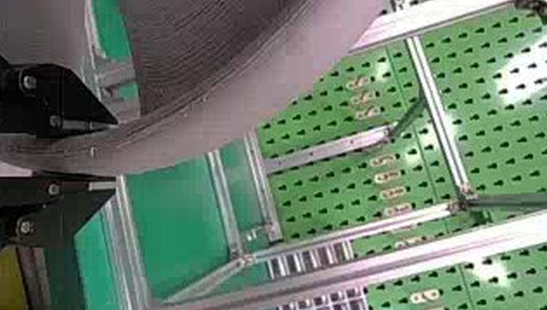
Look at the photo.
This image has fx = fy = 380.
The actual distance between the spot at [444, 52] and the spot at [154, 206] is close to 40.4 inches.
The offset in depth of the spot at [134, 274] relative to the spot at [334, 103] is -33.0 inches.
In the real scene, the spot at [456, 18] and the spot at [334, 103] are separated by 33.6 inches, point to point.
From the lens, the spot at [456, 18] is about 12.5 inches away.
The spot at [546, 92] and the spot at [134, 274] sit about 47.8 inches from each other.
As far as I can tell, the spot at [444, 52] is 44.8 inches from the camera.
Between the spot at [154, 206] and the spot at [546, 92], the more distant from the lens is the spot at [546, 92].
